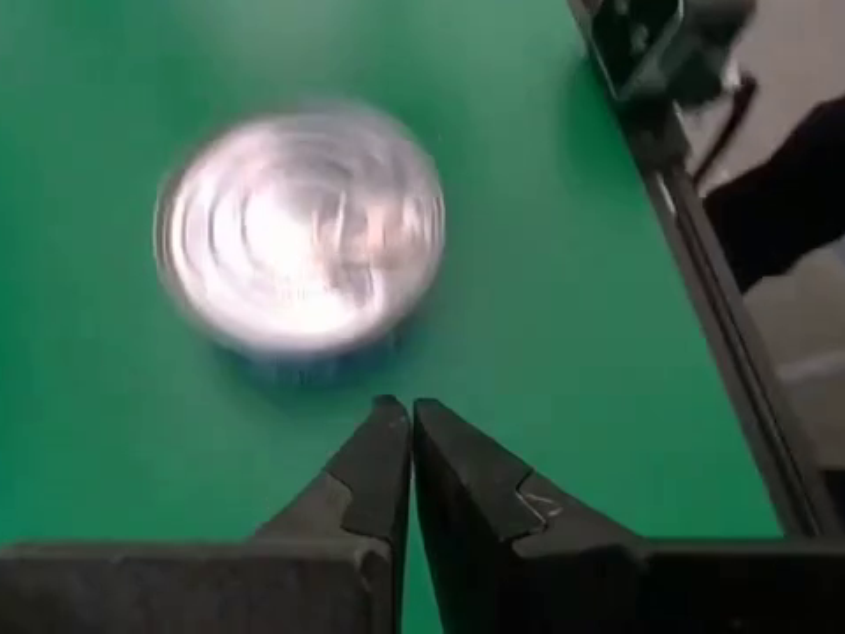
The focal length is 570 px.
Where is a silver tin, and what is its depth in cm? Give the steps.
Location: (301, 212)
Edge pixels: (155, 235), (442, 235)
Span in pixels = 442 - 155 = 287 px
Physical span: about 8.3 cm
Depth = focal length * physical span / span in pixels = 570 * 8.3 / 287 = 16.5 cm
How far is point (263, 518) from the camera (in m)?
0.166
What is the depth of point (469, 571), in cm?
6.9
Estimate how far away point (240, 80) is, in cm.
22.6
